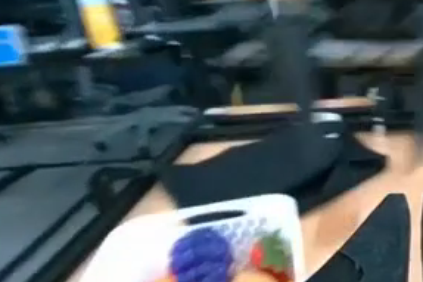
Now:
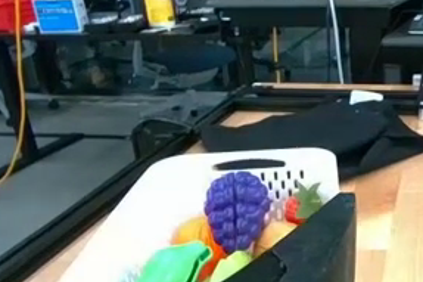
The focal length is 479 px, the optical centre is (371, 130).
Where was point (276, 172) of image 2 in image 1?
[238, 221]
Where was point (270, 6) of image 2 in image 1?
[218, 28]
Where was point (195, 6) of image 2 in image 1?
[140, 22]
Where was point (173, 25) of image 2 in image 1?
[119, 46]
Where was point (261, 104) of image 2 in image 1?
[218, 133]
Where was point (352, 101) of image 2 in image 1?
[310, 123]
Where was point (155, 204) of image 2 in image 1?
[120, 273]
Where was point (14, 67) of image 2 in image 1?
out of view
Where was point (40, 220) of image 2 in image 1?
out of view
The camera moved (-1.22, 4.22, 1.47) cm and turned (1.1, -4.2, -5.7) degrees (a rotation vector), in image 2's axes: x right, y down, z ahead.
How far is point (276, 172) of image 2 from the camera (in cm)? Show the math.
Match in image 1: (238, 221)
Lens distortion: small
Corrected for the turn = (238, 221) rotated by (-1.1, 4.2, 5.7) degrees = (266, 217)
Shift in y = 217 − 172 = 45 px
Pixels from centre = 217 − 130 = 87 px
Depth = (focal length × move down − pixels from centre × move ahead) ÷ shift = (479 × 4.22 − 87 × 1.47) ÷ 45 = (2021.38 − 127.89) ÷ 45 = 1893.49 ÷ 45 = 42.1 cm
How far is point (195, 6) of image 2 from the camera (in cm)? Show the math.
Match in image 1: (140, 22)
Lens distortion: small
Corrected for the turn = (140, 22) rotated by (-1.1, 4.2, 5.7) degrees = (194, 15)
Shift in y = 15 − 6 = 9 px, too small to triangulate
Depth ≈ 231.6 cm
